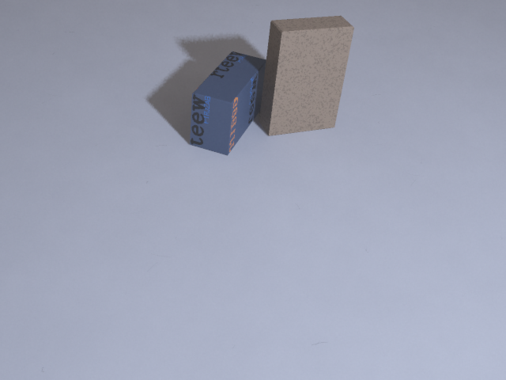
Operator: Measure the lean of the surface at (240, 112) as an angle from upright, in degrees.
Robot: 0°
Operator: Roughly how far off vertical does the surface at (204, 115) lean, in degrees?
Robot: 0°
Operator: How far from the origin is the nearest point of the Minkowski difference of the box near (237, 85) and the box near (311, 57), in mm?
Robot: 5 mm
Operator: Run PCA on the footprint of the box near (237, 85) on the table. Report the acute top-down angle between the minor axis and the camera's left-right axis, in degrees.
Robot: 16°
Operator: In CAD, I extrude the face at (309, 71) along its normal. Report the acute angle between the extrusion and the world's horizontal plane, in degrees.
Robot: 0°
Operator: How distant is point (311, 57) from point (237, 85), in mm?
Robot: 56 mm
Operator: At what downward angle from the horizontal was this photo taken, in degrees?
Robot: 37°
